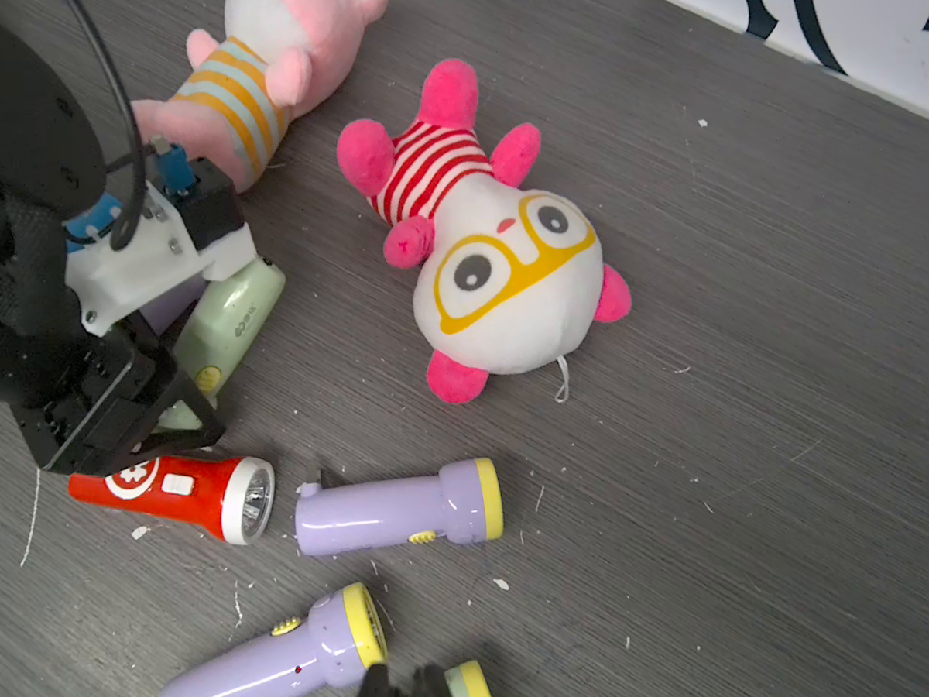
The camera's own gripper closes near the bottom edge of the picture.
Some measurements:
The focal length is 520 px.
Depth aside, aligning with the striped doll located at (518,283) needs a move of 54 mm right and 9 mm up.
Seen from the wrist camera, the red flashlight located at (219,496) is offset from the fingertips by 113 mm left.
Counting only the direction the gripper points, the red flashlight is ahead of the jaw tips by 174 mm.
